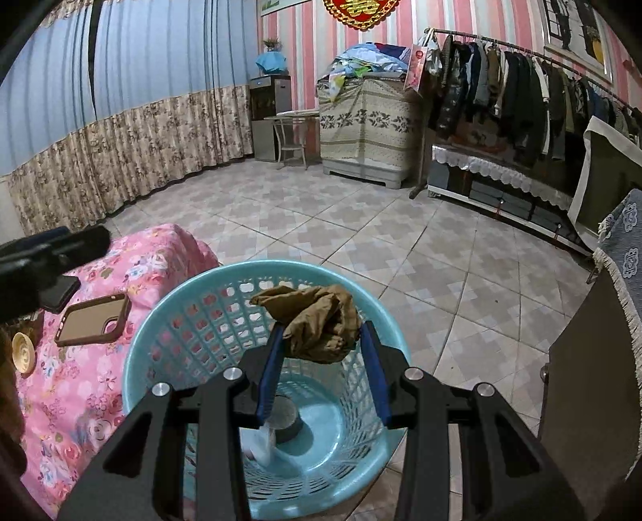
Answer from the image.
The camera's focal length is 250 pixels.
[request] Give me the range from the camera to the spot at pixel (369, 422). I need it in centimeters.
[reply] 19.8
[request] does the spot at pixel (340, 97) sit further than 83 centimetres away from the lens
Reply YES or NO.
[reply] YES.
[request] how far away is the spot at pixel (269, 352) from the camera in this shot
I need it in centimeters.
[reply] 9.0
[request] what is the distance from camera to the spot at pixel (241, 108) minus the distance to the spot at pixel (265, 182)
I need it in centimeters.
[reply] 37.8
[request] Give me the depth of the spot at pixel (320, 303). I need it in centimeters.
[reply] 11.4
